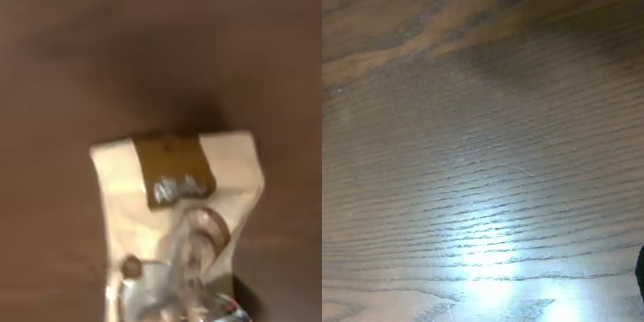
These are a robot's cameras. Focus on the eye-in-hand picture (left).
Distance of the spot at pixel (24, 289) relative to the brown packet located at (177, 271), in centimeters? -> About 16.5 centimetres.
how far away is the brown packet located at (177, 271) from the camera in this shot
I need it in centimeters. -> About 37.8 centimetres.
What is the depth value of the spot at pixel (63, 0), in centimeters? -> About 50.0 centimetres.
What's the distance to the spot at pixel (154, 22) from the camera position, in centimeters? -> About 47.1 centimetres.
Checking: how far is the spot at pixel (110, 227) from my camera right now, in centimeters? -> About 43.0 centimetres.
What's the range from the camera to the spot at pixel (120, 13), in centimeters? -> About 48.2 centimetres.
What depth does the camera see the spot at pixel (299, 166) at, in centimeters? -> About 41.1 centimetres.
